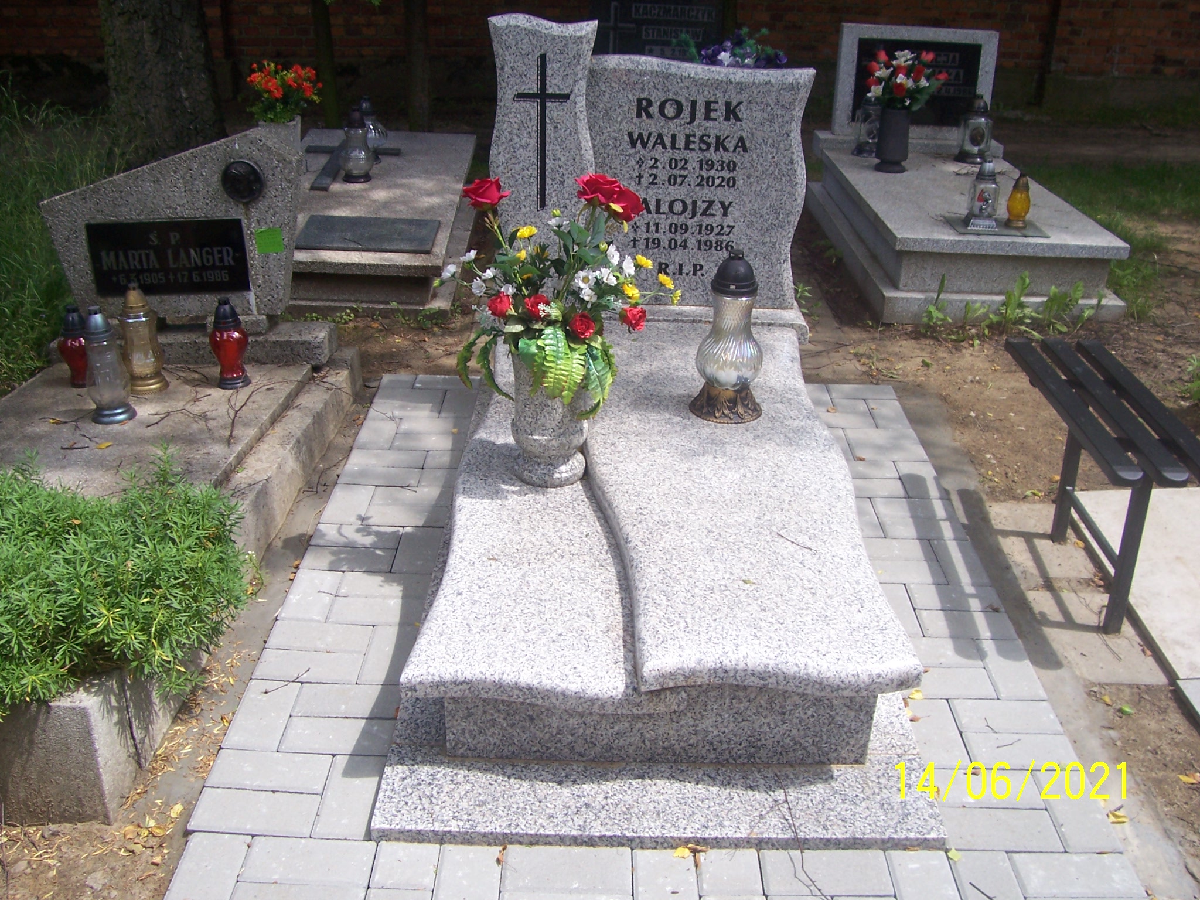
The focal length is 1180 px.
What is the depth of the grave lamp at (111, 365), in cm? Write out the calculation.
Edges: (95, 305), (115, 423)
Real span ≈ 29.6 cm
Span in pixels = √((115 − 95)² + (423 − 305)²) = 120 px
Distance = focal length × real span / span in pixels = 1180 × 29.6 / 120 = 291.1 cm
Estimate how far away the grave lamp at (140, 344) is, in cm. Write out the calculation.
Edges: (130, 281), (148, 394)
Real span ≈ 29.0 cm
Span in pixels = √((148 − 130)² + (394 − 281)²) = 114 px
Distance = focal length × real span / span in pixels = 1180 × 29.0 / 114 = 300.2 cm
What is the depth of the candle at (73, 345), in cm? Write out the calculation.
Edges: (70, 304), (74, 387)
Real span ≈ 21.4 cm
Span in pixels = √((74 − 70)² + (387 − 304)²) = 83 px
Distance = focal length × real span / span in pixels = 1180 × 21.4 / 83 = 304.2 cm
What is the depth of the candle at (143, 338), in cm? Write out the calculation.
Edges: (130, 282), (149, 393)
Real span ≈ 28.9 cm
Span in pixels = √((149 − 130)² + (393 − 282)²) = 113 px
Distance = focal length × real span / span in pixels = 1180 × 28.9 / 113 = 301.8 cm
